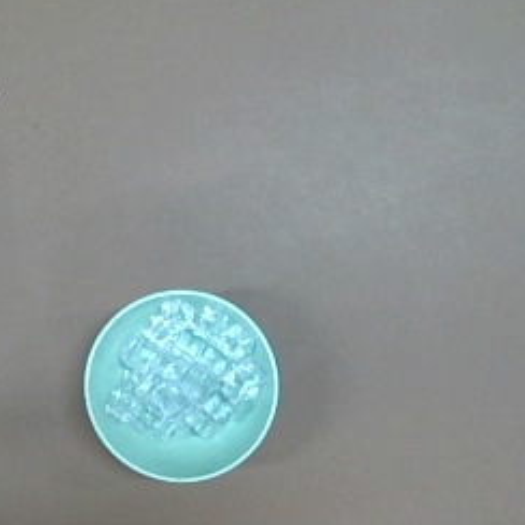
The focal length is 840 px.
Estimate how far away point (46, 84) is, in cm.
60.0
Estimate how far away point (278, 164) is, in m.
0.608
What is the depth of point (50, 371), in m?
0.626
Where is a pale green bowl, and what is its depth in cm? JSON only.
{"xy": [181, 461], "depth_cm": 59.8}
